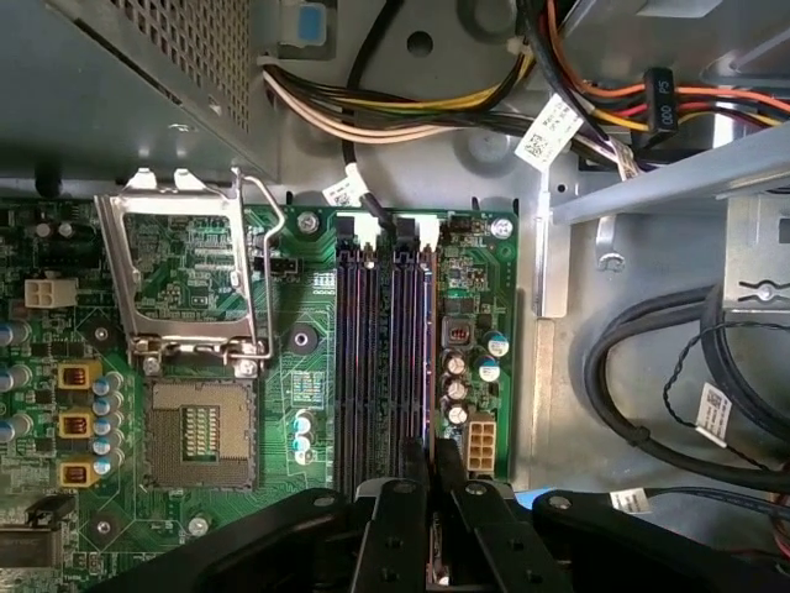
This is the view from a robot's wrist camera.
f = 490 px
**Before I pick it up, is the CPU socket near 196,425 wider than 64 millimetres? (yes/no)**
No.

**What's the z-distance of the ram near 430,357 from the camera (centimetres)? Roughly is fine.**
The camera sees the ram near 430,357 at a depth of 17 centimetres.

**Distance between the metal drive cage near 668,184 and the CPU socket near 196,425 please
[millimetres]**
Measured in 3D, the distance from the metal drive cage near 668,184 to the CPU socket near 196,425 is 172 millimetres.

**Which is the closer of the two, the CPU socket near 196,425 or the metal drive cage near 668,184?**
The nearer to the camera, of the CPU socket near 196,425 and the metal drive cage near 668,184, is the metal drive cage.

